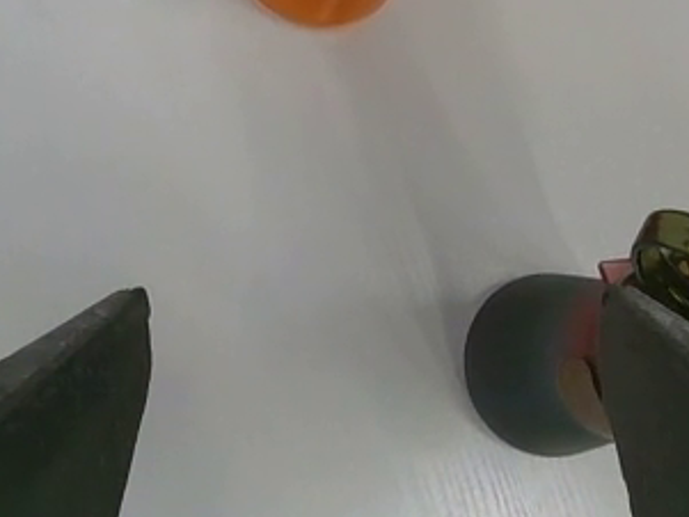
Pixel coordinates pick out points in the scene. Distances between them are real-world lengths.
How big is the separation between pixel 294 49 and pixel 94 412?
348 mm

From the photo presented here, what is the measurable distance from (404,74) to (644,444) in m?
0.359

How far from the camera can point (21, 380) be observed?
0.344 feet

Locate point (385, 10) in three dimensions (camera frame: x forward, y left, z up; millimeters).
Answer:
(465, -22, 131)

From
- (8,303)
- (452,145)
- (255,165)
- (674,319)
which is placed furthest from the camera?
(452,145)

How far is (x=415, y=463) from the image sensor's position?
431mm

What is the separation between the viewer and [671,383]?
11.2 centimetres

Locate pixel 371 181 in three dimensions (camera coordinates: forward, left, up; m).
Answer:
(0.447, -0.014, 0.039)

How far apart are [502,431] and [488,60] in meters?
0.195

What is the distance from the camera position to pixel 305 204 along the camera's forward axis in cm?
43.6

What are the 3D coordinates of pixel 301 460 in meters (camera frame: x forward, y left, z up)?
(0.417, 0.019, -0.092)

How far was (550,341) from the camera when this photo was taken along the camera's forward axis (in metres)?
0.384

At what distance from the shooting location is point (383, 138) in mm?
452

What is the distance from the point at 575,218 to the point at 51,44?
0.914ft

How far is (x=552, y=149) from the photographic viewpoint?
1.568ft

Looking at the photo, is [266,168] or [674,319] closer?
[674,319]

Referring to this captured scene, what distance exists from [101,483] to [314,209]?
316mm

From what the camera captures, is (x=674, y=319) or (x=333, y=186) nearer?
(x=674, y=319)

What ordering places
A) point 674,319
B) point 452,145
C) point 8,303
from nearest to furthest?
point 674,319
point 8,303
point 452,145

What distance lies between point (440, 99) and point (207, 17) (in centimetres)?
12.7

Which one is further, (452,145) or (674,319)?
(452,145)

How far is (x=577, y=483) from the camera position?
45.2cm

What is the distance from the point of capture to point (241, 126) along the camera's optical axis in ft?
1.423
